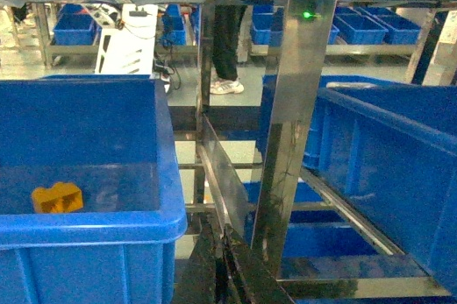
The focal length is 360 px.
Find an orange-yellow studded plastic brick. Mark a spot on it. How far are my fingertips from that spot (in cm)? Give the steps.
Where the fingertips would meet: at (216, 239), depth ≈ 10.0 cm
Orange-yellow studded plastic brick: at (57, 197), depth ≈ 52.2 cm
Ahead = object depth - fingertip depth = 52.2 - 10.0 = 42.2 cm
Right of the fingertips ≈ -19.7 cm
Down from the fingertips ≈ 3.4 cm
Straight-line distance = sqrt(ahead^2 + right^2 + down^2) = sqrt(42.2^2 + (-19.7)^2 + 3.4^2) = 46.7 cm
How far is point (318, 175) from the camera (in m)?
0.712
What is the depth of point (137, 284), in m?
0.245
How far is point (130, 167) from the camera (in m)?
0.690
